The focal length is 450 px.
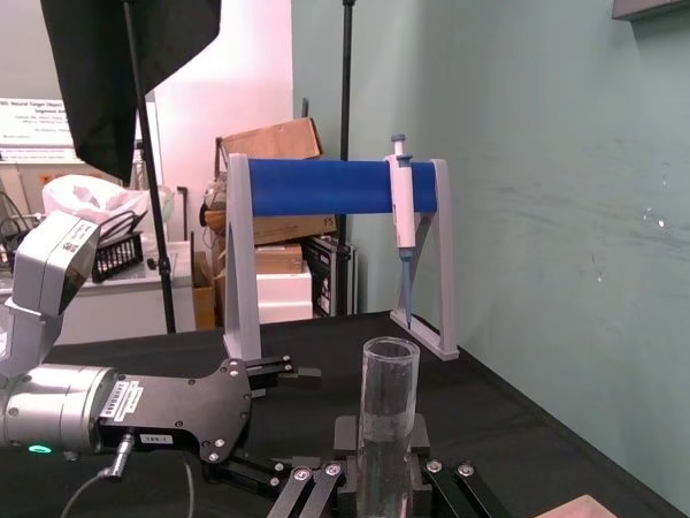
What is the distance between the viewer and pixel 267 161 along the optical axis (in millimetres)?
543

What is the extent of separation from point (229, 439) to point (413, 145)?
3.770ft

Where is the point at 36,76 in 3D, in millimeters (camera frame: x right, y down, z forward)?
(-1497, -885, 2226)

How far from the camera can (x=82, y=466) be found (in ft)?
1.39

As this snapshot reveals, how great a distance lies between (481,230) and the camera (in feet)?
3.47

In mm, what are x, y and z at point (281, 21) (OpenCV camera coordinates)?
(-337, -1259, 2422)

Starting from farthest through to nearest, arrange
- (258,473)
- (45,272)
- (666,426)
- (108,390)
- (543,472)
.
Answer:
(666,426)
(543,472)
(108,390)
(258,473)
(45,272)

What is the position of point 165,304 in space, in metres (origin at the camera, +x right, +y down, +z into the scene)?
(-0.437, 0.111, 1.105)

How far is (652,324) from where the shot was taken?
0.68 m

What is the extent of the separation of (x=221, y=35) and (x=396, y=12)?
4.384 feet

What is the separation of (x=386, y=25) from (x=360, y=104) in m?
0.30

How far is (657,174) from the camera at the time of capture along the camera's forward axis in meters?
0.66

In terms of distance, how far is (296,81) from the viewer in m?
2.44

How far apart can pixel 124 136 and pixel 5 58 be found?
167.1 cm

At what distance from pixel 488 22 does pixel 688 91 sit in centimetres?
49.0

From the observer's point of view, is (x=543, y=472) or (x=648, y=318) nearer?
(x=543, y=472)

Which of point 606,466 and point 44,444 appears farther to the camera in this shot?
point 606,466

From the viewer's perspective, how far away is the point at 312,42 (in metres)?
2.13

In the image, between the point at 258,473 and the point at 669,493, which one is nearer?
the point at 258,473

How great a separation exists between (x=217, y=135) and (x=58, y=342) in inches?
63.60

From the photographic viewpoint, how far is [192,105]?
238.3cm

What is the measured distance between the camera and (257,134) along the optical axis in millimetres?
1706

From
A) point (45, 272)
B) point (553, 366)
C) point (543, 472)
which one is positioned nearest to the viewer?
point (45, 272)
